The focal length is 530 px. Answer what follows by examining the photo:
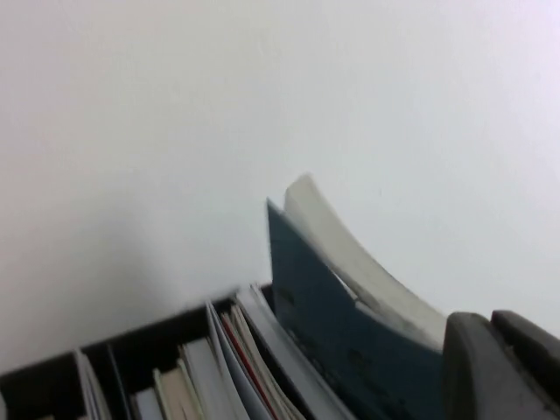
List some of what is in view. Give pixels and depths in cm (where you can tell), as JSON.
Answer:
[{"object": "raised book", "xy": [349, 324]}, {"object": "holder", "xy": [149, 337], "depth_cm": 43.2}]

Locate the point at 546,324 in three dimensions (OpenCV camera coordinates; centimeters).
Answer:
(36.4, 15.1, 73.9)

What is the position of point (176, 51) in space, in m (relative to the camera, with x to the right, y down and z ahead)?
(-0.084, -0.130, 0.427)

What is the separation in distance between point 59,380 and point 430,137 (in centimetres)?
40.9

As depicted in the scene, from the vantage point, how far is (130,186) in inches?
17.00

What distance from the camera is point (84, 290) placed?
1.419 feet

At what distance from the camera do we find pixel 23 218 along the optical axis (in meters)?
0.40

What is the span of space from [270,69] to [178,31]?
0.08m

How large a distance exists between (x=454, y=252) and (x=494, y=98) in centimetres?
17.4

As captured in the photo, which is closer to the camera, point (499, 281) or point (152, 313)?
point (152, 313)

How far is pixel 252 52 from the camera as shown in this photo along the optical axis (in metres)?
0.45

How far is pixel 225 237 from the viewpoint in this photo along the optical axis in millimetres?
482

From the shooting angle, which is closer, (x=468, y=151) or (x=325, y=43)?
(x=325, y=43)

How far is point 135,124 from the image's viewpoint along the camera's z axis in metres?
0.43

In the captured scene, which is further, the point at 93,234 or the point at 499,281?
the point at 499,281

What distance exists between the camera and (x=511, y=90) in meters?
0.58

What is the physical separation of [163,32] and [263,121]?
11.0 cm

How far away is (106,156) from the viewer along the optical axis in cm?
42.2
